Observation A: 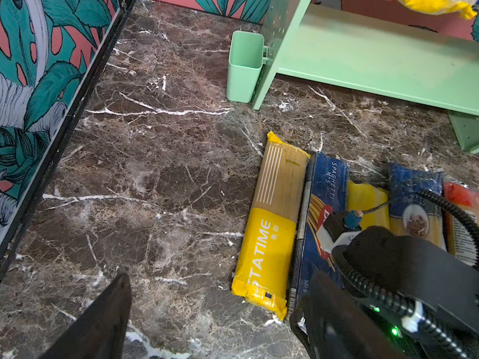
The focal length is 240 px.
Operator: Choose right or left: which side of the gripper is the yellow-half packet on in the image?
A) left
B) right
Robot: B) right
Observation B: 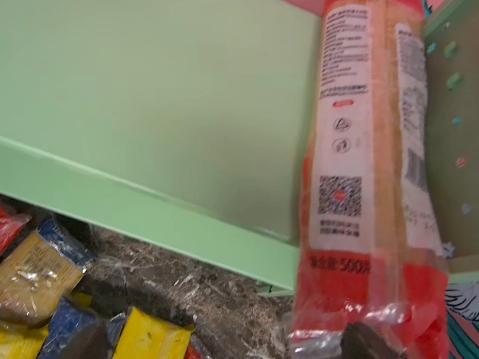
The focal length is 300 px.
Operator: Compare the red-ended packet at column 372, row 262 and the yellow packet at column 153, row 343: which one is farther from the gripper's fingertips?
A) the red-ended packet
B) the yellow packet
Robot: B) the yellow packet
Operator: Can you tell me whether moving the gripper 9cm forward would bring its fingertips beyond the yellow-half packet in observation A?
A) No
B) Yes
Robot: A) No
